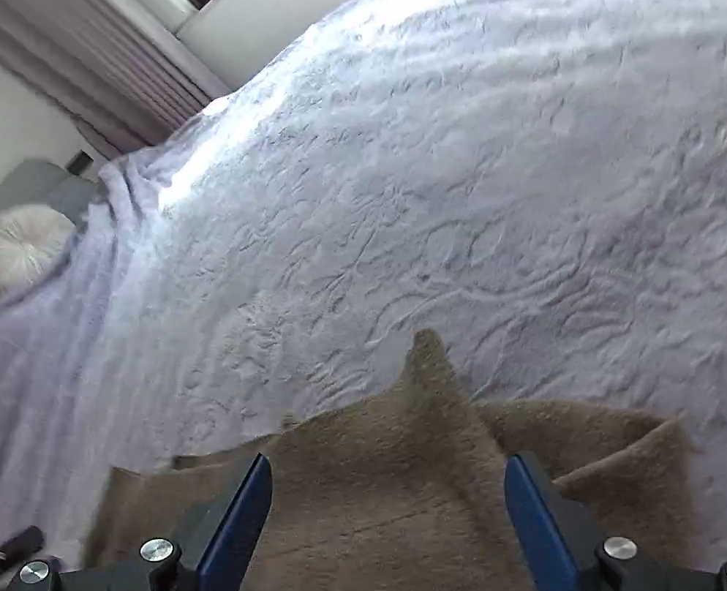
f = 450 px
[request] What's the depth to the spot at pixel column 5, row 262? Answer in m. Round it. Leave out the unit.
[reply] 0.93
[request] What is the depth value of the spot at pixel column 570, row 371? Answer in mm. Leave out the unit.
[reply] 169
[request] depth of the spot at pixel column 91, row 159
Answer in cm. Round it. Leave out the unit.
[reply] 182
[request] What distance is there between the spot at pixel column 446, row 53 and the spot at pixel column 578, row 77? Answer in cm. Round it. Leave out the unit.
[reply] 21
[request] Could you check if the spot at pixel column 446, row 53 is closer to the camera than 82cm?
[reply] Yes.
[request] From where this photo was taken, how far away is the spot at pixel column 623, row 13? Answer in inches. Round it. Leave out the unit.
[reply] 11
